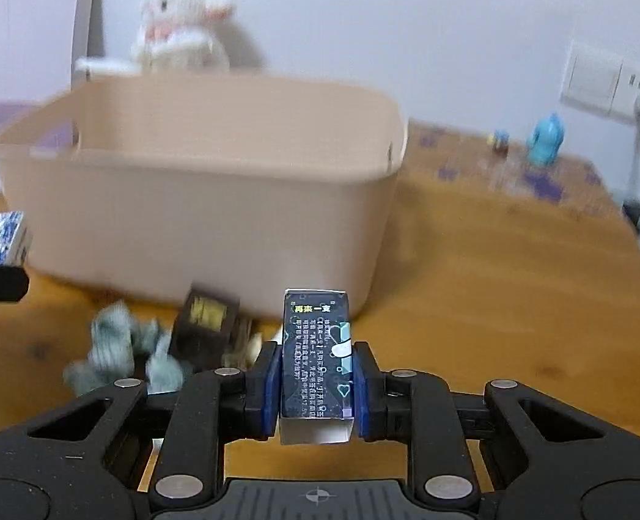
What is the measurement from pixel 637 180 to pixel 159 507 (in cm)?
80.8

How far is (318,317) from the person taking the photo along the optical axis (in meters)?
0.144

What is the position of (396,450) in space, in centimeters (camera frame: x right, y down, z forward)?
(4.2, 10.5, 23.5)

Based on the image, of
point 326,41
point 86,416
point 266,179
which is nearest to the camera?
point 86,416

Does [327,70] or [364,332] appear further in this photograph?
[327,70]

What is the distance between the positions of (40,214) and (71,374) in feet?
0.381

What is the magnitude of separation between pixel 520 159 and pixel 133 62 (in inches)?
22.77

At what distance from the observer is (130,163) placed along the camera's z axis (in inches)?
9.06

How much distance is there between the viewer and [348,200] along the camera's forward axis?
0.777 feet

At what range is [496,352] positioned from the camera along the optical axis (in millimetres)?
297

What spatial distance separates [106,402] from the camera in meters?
0.081

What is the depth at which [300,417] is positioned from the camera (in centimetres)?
11.6

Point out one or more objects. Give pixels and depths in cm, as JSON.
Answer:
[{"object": "wall socket", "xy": [610, 80], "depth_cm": 54.7}, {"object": "green checked scrunchie", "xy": [117, 348], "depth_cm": 23.8}, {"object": "small blue figurine", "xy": [546, 138], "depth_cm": 56.2}, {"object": "small dark box", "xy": [316, 358], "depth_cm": 13.1}]

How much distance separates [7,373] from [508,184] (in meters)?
0.541

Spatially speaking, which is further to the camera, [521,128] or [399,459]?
[521,128]

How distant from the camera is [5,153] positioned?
0.791 feet

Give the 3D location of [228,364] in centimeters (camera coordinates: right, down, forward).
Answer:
(-5.3, 6.1, 25.7)

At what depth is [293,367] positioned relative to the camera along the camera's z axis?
12.8 centimetres
